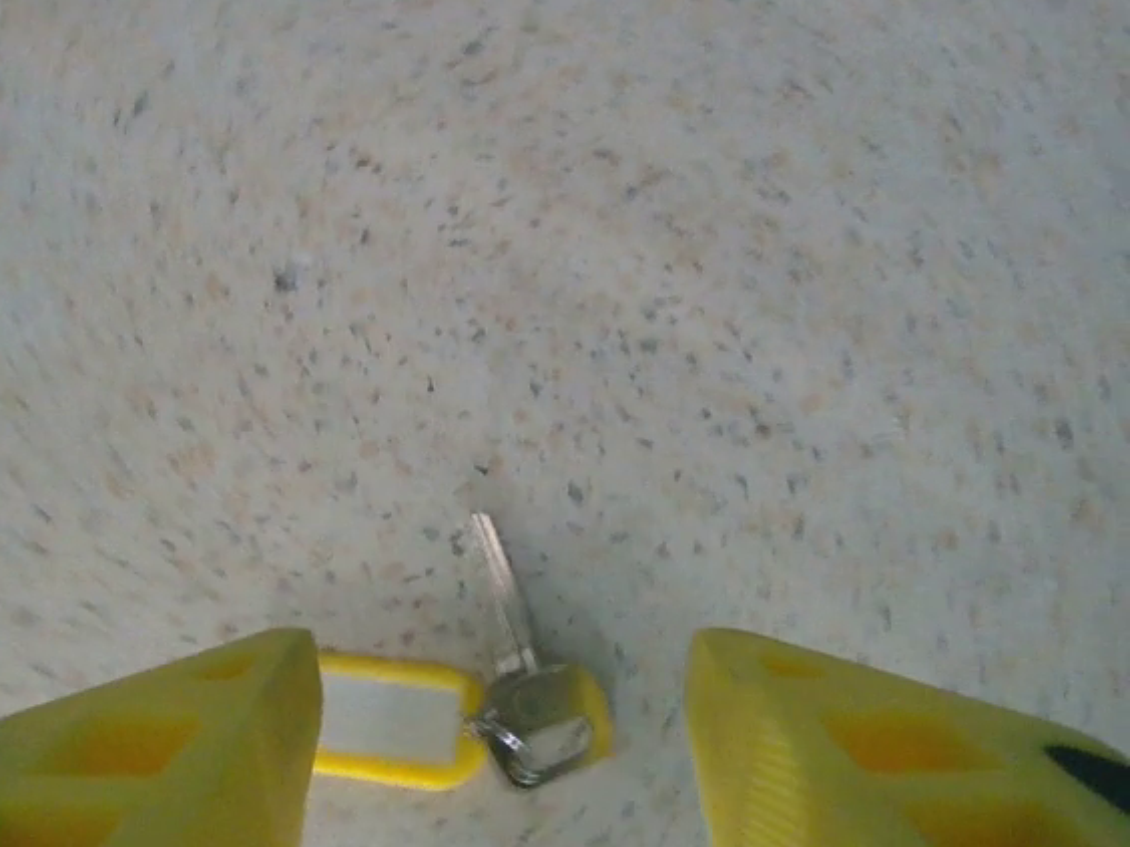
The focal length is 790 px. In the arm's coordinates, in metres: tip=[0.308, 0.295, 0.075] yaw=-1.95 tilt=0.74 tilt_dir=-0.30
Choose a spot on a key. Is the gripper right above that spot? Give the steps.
Key: pixel (542, 723)
Where the gripper would land: (526, 641)
Gap right in the picture ~ 0.004 m
Gap up in the picture ~ -0.015 m
Picture right, in the arm's axes = (cos(yaw), sin(yaw)) = (cos(-1.95), sin(-1.95)) = (-0.370, -0.929)
Picture up, in the arm's axes = (-sin(yaw), cos(yaw)) = (0.929, -0.370)
Move = gap right * picture right + gap up * picture up = 0.004 * (-0.370, -0.929) + (-0.015) * (0.929, -0.370) = (-0.015, 0.002) m
Target = tip + move = (0.308, 0.295) + (-0.015, 0.002) = (0.293, 0.297) m
Length of the move = sqrt((-0.015)**2 + 0.002**2) = 0.015 m
Lined up (within 0.02 m)? 0.015 < 0.02, so yes
